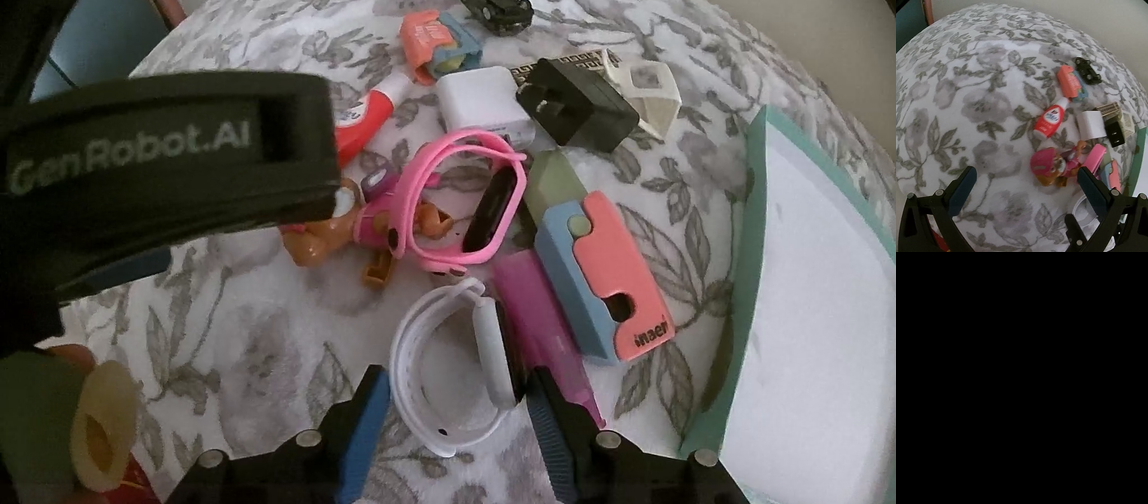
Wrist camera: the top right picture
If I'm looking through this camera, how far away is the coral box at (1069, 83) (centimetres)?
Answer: Around 17.5 centimetres.
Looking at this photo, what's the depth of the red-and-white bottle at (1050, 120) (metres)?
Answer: Around 0.151 metres.
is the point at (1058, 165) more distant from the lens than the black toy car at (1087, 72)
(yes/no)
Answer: no
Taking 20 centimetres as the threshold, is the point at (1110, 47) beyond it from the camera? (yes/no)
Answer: yes
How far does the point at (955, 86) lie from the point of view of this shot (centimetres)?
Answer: I'd estimate 17.1 centimetres.
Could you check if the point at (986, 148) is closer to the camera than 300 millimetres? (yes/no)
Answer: yes
